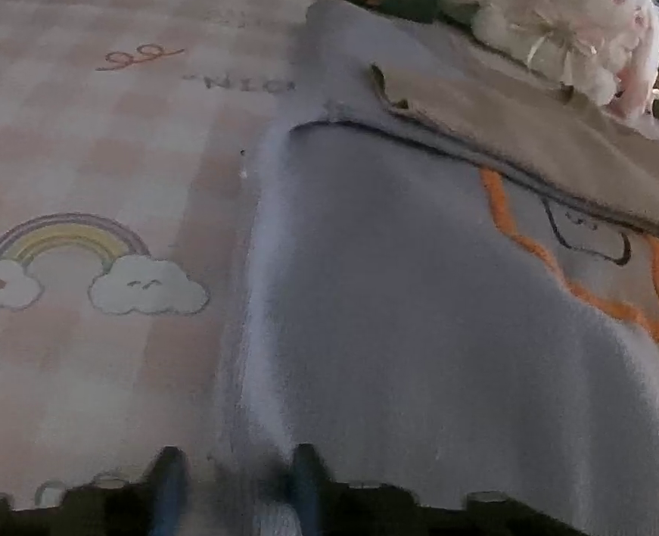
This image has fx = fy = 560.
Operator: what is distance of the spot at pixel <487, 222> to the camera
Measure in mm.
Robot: Around 283 mm
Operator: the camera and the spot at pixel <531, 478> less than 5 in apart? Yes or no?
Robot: No
